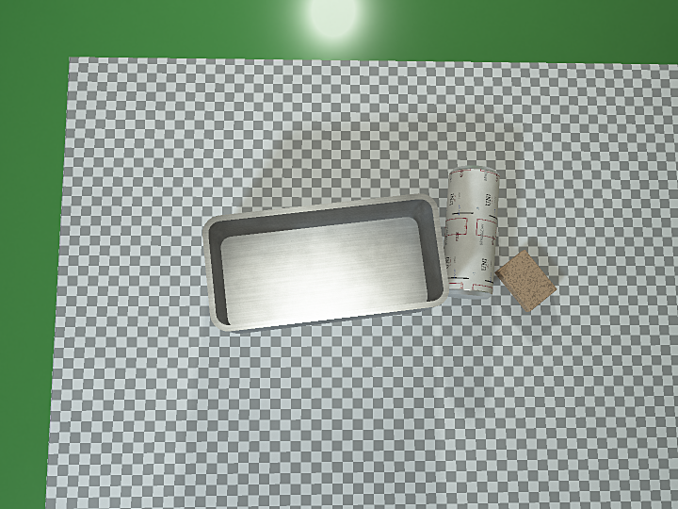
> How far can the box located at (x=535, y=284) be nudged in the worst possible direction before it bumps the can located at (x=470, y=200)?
Around 1.0 cm
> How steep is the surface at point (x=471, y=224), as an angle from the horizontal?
Around 12°
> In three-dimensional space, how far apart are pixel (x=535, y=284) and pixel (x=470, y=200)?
Around 11.7 cm
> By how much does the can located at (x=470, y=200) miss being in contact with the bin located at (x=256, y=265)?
Around 0.5 cm
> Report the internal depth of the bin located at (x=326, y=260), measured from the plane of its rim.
Around 8.8 cm
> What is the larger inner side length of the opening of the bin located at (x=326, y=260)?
Around 21.2 cm
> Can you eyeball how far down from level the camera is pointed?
Around 82°
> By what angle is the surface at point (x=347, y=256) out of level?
Around 0°
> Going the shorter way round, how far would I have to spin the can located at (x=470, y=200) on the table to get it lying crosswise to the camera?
Around 85°
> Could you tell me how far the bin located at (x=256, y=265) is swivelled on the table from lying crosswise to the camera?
Around 7°
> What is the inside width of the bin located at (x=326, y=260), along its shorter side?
Around 9.8 cm
